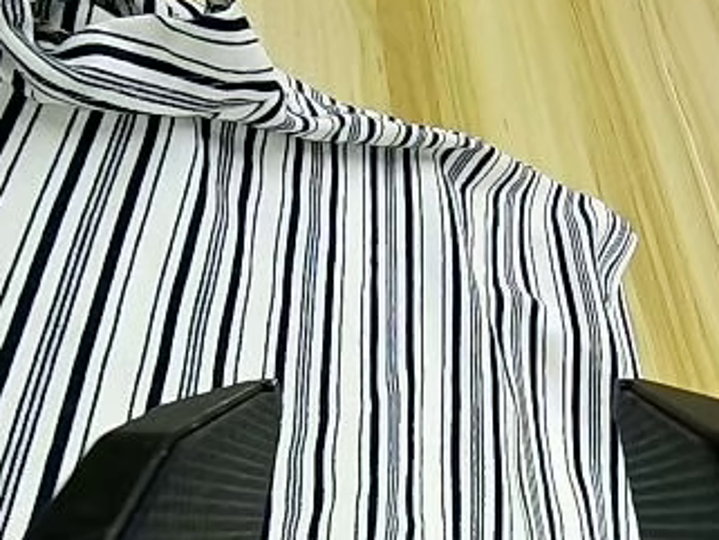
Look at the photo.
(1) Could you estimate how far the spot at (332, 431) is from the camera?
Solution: 212 millimetres
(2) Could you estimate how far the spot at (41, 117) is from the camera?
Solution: 218 millimetres
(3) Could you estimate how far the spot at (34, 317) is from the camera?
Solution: 185 millimetres
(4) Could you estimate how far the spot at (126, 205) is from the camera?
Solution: 216 millimetres
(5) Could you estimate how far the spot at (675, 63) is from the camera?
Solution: 547 millimetres
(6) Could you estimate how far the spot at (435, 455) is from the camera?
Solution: 226 millimetres
